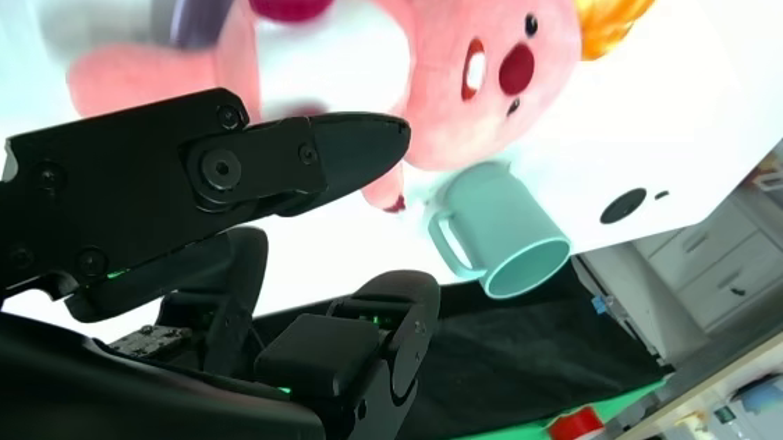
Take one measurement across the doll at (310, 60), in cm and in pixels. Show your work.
Real size: about 23.9 cm
Endpoints: (78, 60), (577, 60)
Apparent size = 577 - 78 = 499 px
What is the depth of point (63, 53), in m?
0.274
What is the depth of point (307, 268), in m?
0.503
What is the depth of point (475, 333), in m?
0.939
